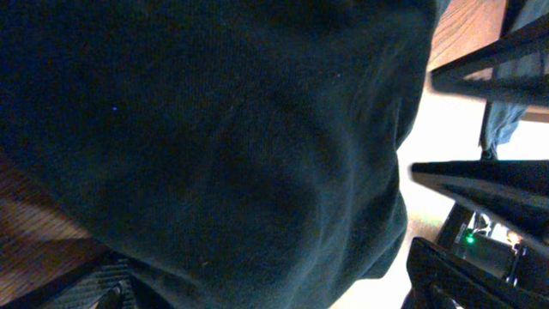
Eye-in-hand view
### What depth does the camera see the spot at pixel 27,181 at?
about 0.072 metres

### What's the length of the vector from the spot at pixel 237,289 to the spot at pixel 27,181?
about 0.064 metres

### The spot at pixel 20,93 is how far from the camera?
about 0.064 metres

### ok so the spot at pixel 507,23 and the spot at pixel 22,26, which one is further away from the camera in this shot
the spot at pixel 507,23

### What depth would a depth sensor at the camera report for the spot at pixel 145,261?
about 0.077 metres

